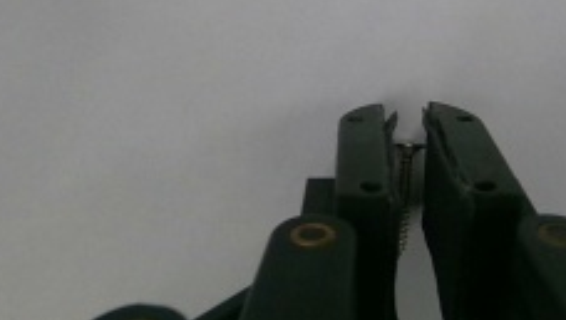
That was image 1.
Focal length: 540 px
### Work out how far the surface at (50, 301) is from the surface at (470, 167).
9.1 cm.

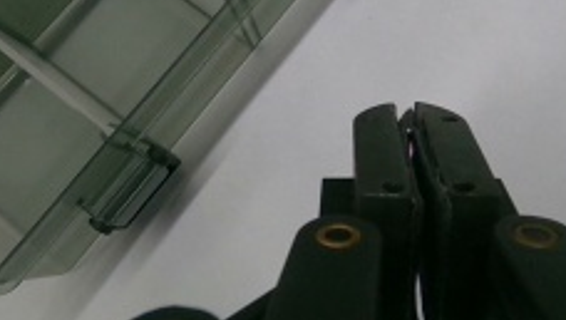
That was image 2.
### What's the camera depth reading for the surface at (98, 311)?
17.9 cm.

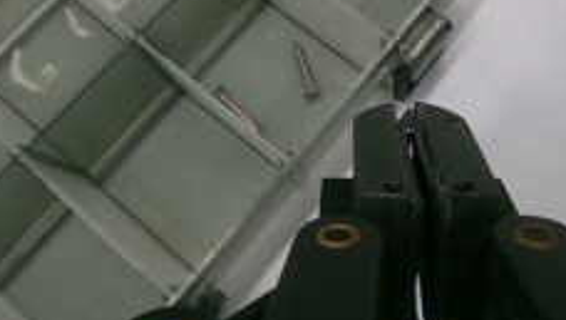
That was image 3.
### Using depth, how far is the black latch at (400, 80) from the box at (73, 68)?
12.6 cm.

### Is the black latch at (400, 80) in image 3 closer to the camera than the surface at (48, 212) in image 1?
No.

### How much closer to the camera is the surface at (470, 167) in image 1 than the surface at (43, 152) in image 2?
11.4 cm.

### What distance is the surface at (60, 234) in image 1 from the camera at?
11.9 cm.

